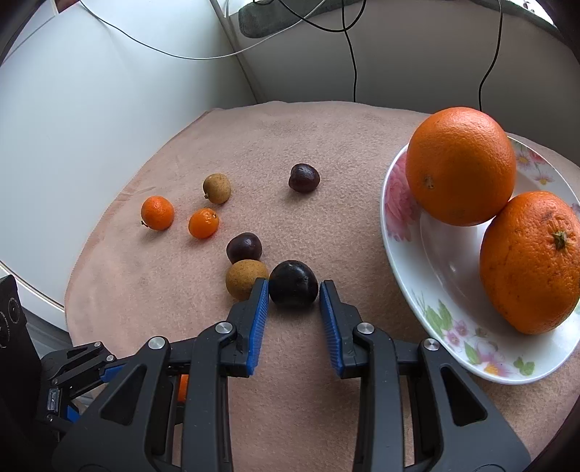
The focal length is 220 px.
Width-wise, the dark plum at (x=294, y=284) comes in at 0.027 m.
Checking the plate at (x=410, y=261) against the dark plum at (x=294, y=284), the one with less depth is the plate.
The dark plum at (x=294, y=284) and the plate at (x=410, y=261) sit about 0.060 m from each other.
